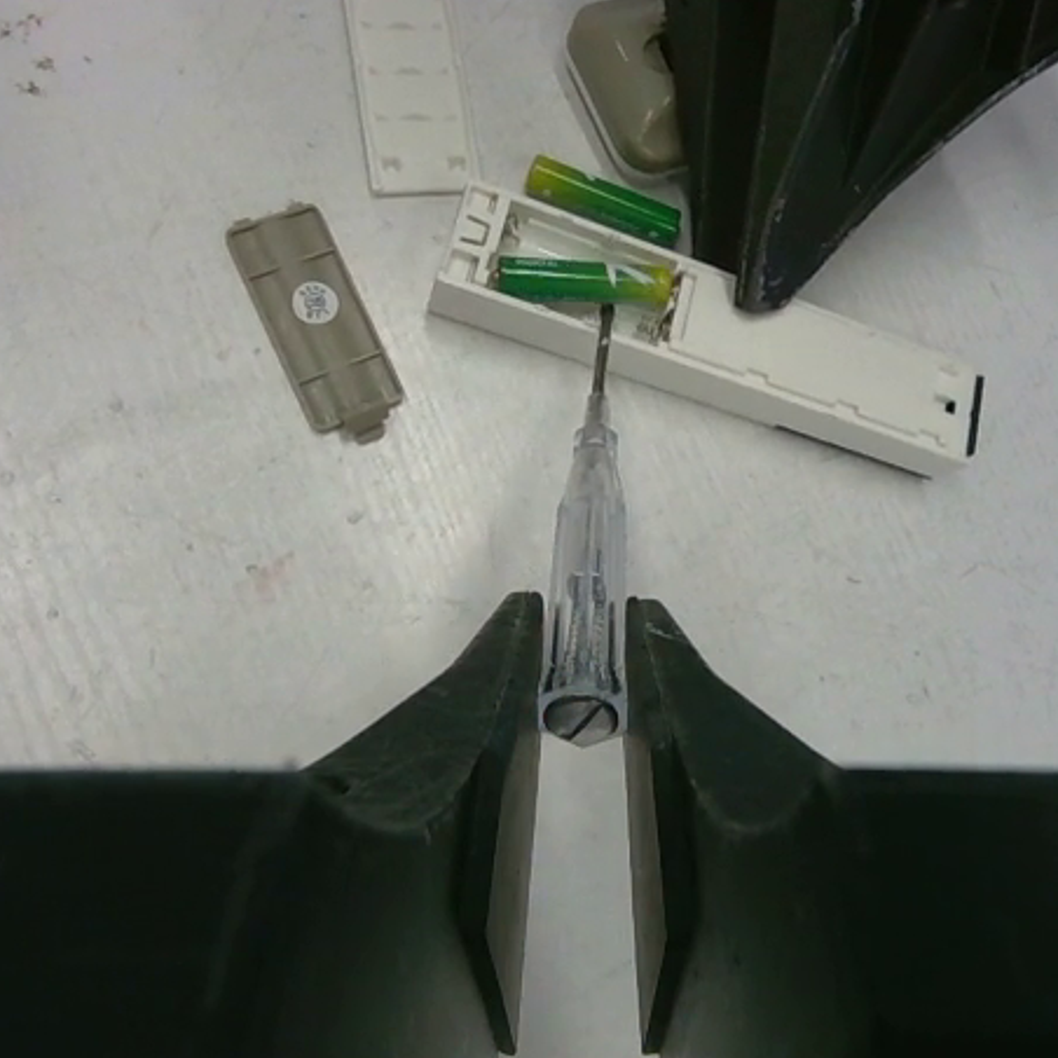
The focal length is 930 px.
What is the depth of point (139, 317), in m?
0.217
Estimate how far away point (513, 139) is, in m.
0.252
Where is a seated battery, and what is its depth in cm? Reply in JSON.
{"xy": [586, 279], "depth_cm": 22.8}
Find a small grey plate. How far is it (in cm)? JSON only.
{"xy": [319, 319], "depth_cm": 22.7}
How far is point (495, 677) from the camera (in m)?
0.105
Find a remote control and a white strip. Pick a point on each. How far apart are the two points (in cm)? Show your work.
Remote control: at (792, 373), depth ≈ 23.7 cm
White strip: at (406, 66), depth ≈ 24.7 cm
Offset across the image ≈ 13.2 cm
Depth offset = 24.7 − 23.7 = 1.0 cm
Straight-line distance = √(offset across the image² + depth offset²) = √(13.2² + 1.0²) = 13.2 cm
